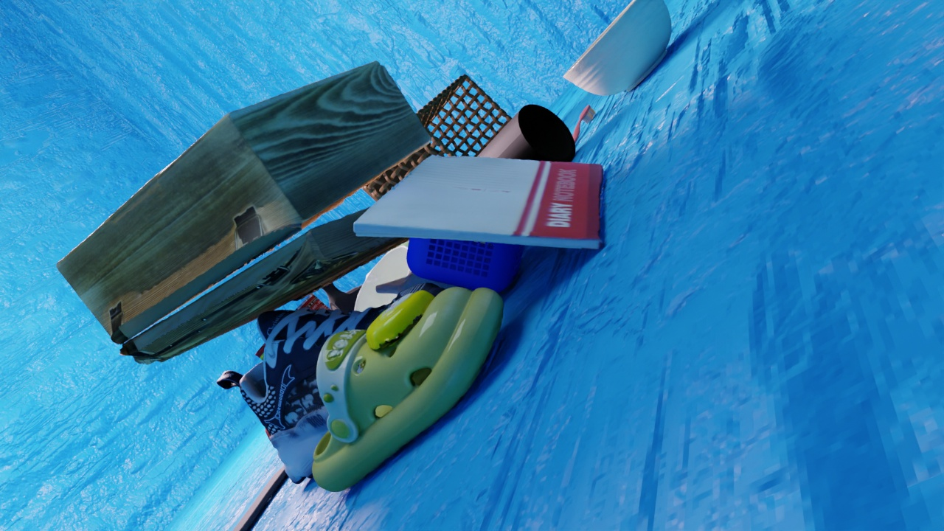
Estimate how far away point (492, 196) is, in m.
0.491
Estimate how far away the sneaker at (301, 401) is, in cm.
57.0
